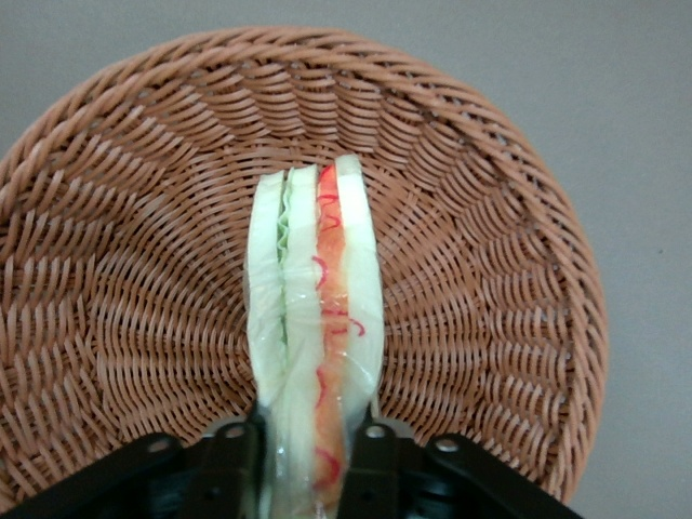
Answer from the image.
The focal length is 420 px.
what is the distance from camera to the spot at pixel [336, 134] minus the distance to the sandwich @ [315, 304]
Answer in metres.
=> 0.064 m
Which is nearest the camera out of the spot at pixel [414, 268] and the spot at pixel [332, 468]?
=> the spot at pixel [332, 468]
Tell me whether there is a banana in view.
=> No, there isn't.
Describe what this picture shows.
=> A black gripper holds a plastic-wrapped sandwich with green and orange-red fillings over a round brown wicker basket on a grey surface.
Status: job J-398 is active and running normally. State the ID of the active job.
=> J-398
